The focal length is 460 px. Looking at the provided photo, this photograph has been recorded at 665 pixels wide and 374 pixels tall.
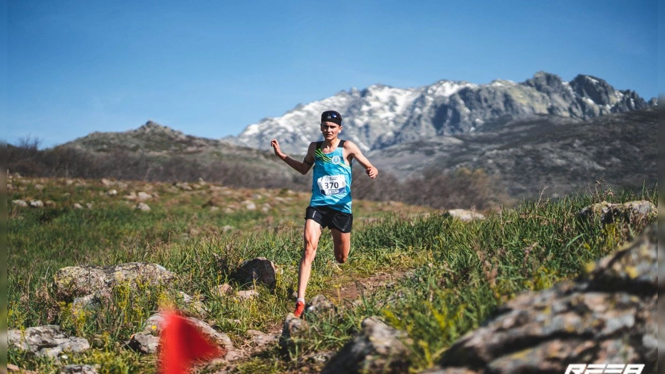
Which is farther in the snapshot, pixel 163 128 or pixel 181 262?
pixel 163 128

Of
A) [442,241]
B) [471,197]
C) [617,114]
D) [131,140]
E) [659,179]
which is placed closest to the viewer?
[659,179]

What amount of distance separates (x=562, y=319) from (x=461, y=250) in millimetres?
2509

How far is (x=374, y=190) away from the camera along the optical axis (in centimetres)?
3791

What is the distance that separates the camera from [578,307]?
2.38 m

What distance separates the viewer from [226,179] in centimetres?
3600

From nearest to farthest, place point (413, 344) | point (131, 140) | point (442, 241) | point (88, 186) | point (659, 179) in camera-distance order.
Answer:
1. point (659, 179)
2. point (413, 344)
3. point (442, 241)
4. point (88, 186)
5. point (131, 140)

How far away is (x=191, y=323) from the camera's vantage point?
441 centimetres

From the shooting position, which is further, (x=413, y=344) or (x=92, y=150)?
(x=92, y=150)

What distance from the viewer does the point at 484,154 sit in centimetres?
5897

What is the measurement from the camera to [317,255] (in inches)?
263

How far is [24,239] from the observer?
38.9ft

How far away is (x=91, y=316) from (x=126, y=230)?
10091 mm

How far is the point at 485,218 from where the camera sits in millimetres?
7484

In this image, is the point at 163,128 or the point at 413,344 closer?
the point at 413,344

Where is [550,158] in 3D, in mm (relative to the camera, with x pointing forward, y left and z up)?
(49688, -23564, 3122)

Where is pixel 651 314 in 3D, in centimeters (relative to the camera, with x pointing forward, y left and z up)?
(233, -162, -65)

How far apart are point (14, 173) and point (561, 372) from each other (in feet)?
93.7

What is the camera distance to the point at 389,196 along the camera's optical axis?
37.0m

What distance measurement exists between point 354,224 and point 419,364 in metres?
10.5

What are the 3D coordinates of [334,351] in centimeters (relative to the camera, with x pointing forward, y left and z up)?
(373, -2, -134)

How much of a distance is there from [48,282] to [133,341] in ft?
7.02

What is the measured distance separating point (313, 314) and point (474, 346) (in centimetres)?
192
